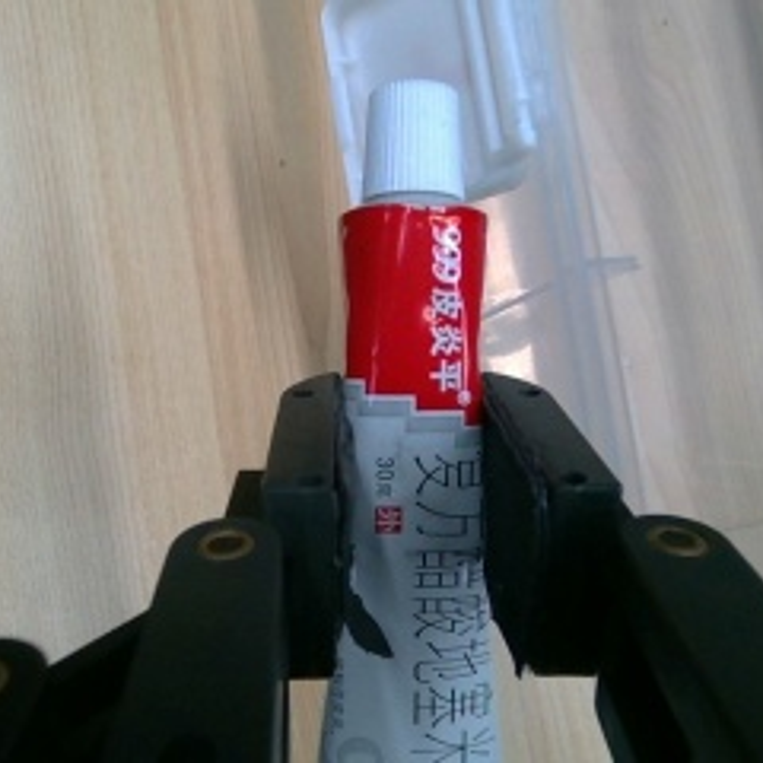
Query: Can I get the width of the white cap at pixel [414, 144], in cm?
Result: 1.2 cm
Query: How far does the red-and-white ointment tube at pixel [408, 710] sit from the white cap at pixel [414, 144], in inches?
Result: 2.9 in
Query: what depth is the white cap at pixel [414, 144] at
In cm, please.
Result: 9.0 cm
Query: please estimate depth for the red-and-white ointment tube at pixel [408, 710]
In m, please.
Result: 0.087 m
